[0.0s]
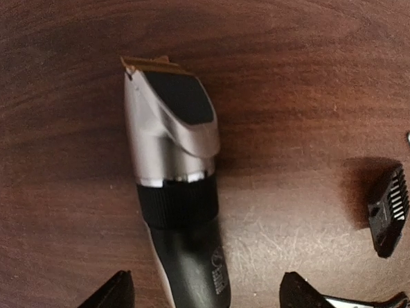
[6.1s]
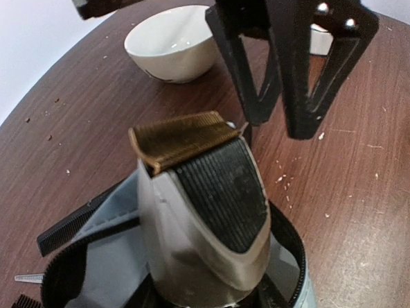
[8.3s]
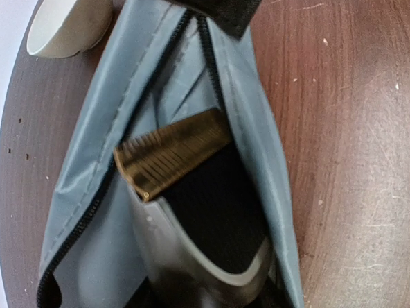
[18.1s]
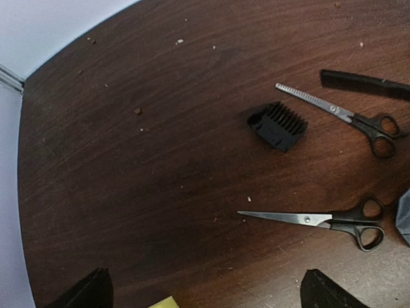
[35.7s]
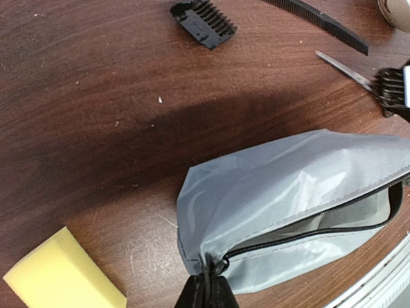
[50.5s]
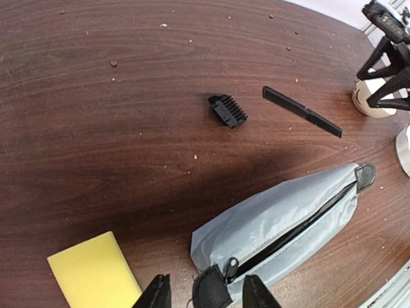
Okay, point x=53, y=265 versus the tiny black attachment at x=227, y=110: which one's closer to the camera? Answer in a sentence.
Measured from the camera, the closer of point x=53, y=265 and the tiny black attachment at x=227, y=110 is point x=53, y=265.

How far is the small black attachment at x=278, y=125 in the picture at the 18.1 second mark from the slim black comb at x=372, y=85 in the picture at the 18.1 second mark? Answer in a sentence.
From the small black attachment at x=278, y=125 in the picture at the 18.1 second mark to the slim black comb at x=372, y=85 in the picture at the 18.1 second mark it is 13.3 cm.

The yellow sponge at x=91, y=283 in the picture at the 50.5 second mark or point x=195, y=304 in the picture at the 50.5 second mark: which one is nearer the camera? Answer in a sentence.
Between point x=195, y=304 in the picture at the 50.5 second mark and the yellow sponge at x=91, y=283 in the picture at the 50.5 second mark, the nearer to the camera turns out to be point x=195, y=304 in the picture at the 50.5 second mark.

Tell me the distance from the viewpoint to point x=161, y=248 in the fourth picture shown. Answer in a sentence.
The distance between the lens and point x=161, y=248 in the fourth picture shown is 23.0 cm.

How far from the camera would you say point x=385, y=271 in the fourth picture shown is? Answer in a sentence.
Seen from the camera, point x=385, y=271 in the fourth picture shown lies at a depth of 16.3 cm.

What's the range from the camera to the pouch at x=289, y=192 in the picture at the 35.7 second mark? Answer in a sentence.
The pouch at x=289, y=192 in the picture at the 35.7 second mark appears at a camera distance of 10.5 cm.

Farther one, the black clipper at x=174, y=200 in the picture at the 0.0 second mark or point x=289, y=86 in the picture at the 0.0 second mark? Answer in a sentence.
As for the black clipper at x=174, y=200 in the picture at the 0.0 second mark and point x=289, y=86 in the picture at the 0.0 second mark, the farther away is point x=289, y=86 in the picture at the 0.0 second mark.

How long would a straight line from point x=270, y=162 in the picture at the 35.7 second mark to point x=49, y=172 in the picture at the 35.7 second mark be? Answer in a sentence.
Point x=49, y=172 in the picture at the 35.7 second mark lies at a distance from point x=270, y=162 in the picture at the 35.7 second mark of about 16.8 cm.

